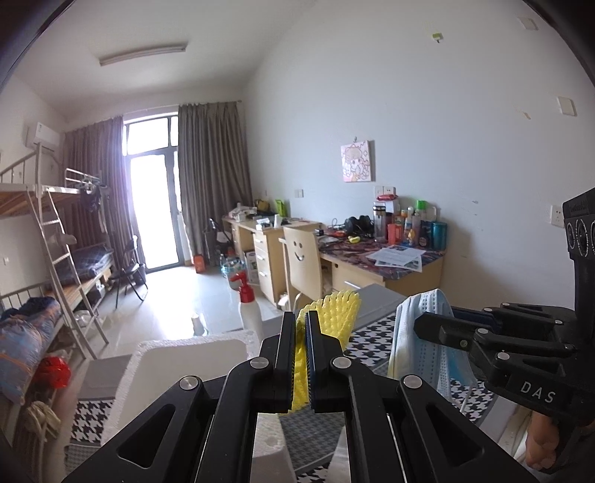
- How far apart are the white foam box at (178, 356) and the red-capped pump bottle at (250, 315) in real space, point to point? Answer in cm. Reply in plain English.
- My estimate is 15.9cm.
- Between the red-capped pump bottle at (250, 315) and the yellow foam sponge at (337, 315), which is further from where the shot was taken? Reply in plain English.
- Looks like the red-capped pump bottle.
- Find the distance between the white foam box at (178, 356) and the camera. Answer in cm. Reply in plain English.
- About 24.7cm from the camera.
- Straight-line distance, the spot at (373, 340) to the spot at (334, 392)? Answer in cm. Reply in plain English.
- Roughly 45.6cm.
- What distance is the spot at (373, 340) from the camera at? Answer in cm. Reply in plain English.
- I'd estimate 47.7cm.
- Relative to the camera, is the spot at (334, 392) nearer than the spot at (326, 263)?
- yep
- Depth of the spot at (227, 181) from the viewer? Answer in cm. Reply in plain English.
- 349.1cm from the camera.
